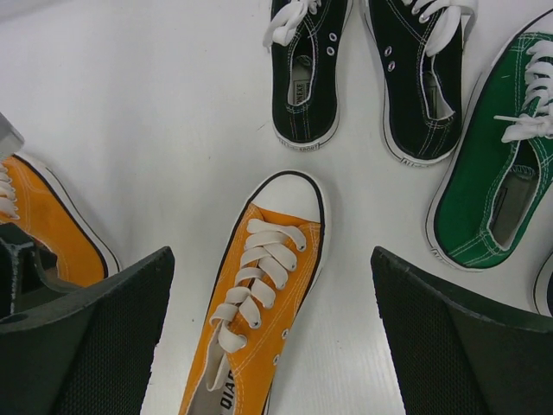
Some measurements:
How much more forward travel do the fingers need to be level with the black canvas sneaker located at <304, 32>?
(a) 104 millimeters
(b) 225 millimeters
b

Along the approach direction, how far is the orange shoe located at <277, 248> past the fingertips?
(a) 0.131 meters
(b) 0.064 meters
b

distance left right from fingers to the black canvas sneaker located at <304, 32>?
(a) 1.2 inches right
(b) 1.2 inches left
a

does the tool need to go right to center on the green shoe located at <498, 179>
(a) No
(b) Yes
b

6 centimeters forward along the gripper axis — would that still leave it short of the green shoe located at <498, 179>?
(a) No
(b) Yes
b

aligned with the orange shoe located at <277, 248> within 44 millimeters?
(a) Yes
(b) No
b

